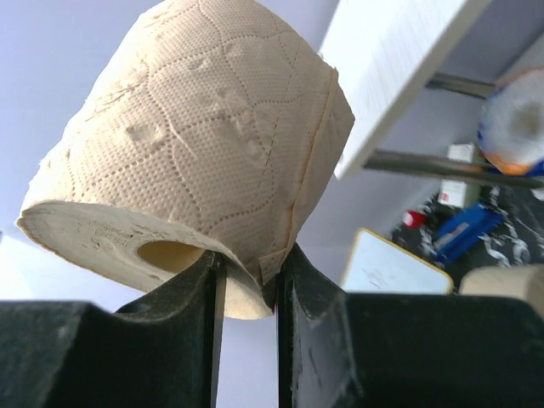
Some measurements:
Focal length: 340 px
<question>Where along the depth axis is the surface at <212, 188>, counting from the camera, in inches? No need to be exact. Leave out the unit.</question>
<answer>4</answer>
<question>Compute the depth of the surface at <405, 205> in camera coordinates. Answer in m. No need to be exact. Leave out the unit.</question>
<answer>0.79</answer>
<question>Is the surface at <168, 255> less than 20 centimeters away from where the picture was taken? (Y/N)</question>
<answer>Y.</answer>
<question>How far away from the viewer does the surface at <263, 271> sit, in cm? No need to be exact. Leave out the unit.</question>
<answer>11</answer>
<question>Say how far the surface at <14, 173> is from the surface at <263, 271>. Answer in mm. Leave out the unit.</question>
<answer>806</answer>
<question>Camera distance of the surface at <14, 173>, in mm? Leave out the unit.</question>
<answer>697</answer>
